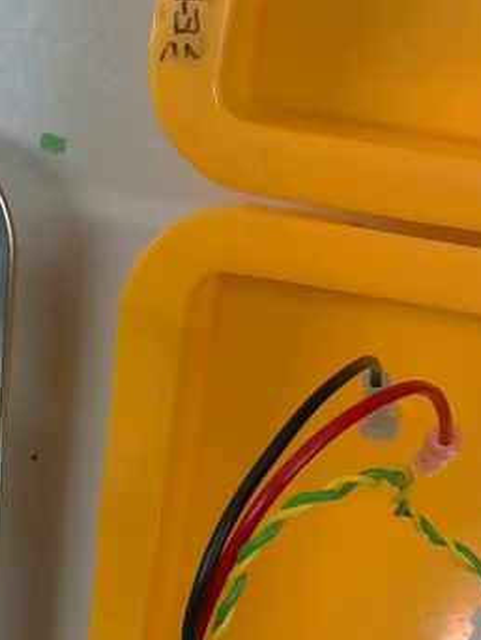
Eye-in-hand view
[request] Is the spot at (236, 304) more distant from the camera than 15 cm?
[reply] Yes
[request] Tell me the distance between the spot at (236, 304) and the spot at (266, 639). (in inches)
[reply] About 5.3 in, straight-line.
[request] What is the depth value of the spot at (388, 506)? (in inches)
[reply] The depth is 10.3 in.
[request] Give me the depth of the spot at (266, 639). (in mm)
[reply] 279 mm.
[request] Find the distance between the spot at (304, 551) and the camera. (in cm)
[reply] 26.9 cm from the camera.
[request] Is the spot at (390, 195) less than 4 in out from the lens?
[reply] No
